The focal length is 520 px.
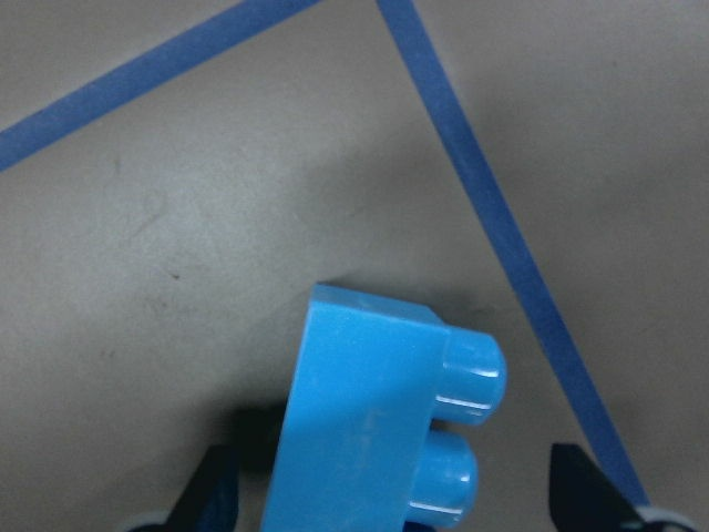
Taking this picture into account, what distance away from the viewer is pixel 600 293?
6.74 inches

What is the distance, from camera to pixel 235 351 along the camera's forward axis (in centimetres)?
16.8

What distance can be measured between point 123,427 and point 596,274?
0.163 meters

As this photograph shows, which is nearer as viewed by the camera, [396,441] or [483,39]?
[396,441]

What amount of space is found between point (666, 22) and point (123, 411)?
211 mm

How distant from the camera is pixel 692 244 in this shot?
17.1cm

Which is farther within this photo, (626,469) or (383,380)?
(626,469)

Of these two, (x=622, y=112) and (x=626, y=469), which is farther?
(x=626, y=469)

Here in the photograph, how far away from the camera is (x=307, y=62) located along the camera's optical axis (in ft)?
0.507

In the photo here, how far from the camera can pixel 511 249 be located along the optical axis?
167mm

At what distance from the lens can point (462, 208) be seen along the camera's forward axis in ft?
0.540

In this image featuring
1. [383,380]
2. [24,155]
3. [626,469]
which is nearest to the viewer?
[383,380]

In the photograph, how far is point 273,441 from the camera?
173 millimetres

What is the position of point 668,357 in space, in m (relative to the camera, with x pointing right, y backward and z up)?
(0.104, -0.176, -0.032)

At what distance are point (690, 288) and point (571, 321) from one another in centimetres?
4.2

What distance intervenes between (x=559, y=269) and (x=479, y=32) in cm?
7.9

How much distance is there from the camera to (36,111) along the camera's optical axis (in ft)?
0.500

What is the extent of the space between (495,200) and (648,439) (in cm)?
10.2

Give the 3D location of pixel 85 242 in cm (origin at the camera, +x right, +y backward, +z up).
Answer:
(-8.6, -15.9, 0.7)

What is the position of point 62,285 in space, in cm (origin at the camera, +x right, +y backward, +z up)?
(-9.4, -16.1, -0.6)

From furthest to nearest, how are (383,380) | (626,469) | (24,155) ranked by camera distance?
1. (626,469)
2. (24,155)
3. (383,380)

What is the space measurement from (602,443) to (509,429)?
0.034 metres

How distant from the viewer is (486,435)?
0.583 ft
